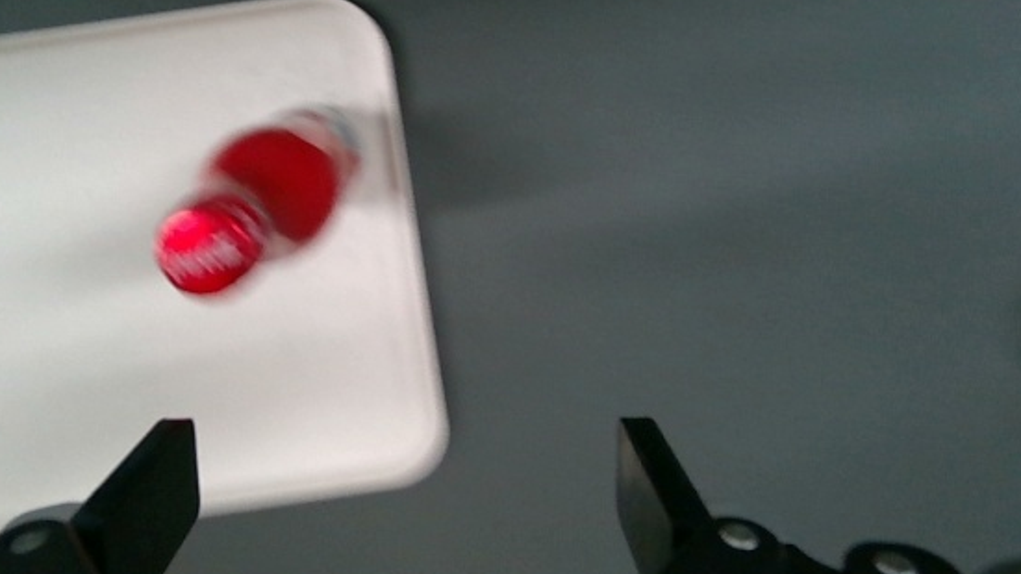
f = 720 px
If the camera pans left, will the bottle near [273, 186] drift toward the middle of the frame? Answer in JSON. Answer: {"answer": "yes"}
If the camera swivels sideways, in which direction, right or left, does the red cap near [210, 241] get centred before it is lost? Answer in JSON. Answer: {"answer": "left"}
